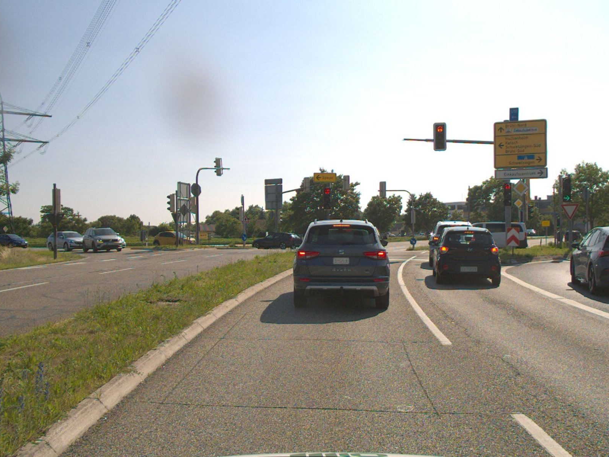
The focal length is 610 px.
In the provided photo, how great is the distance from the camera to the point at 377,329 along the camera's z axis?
9157 mm

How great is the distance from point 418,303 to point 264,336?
14.5 feet

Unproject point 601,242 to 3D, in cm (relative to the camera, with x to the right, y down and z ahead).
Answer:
(692, 31, 1433)

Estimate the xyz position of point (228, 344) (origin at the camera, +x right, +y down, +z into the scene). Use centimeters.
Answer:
(-99, 143, 798)

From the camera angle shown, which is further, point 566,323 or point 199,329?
point 566,323

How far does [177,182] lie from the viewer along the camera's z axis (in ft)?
136

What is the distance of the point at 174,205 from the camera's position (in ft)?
132

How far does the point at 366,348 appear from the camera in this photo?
769 centimetres

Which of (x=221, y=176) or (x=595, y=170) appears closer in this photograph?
(x=221, y=176)

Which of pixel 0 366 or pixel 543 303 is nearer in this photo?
pixel 0 366

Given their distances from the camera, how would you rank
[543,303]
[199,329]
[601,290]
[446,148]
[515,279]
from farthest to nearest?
[446,148]
[515,279]
[601,290]
[543,303]
[199,329]

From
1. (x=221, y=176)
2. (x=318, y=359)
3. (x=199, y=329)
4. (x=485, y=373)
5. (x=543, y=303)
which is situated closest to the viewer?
(x=485, y=373)

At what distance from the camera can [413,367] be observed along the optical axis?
6.71 metres

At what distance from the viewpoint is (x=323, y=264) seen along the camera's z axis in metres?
10.9

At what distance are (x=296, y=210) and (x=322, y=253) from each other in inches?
2545

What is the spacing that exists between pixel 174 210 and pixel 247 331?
106 feet

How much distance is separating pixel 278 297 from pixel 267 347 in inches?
209

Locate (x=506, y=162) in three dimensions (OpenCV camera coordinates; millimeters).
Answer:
(10153, -3164, 30794)

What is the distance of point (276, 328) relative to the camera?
30.0ft

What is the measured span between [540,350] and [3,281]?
1396 centimetres

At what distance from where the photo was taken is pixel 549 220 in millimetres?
72427

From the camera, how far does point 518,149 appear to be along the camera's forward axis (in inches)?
1203

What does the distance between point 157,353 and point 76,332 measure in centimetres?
148
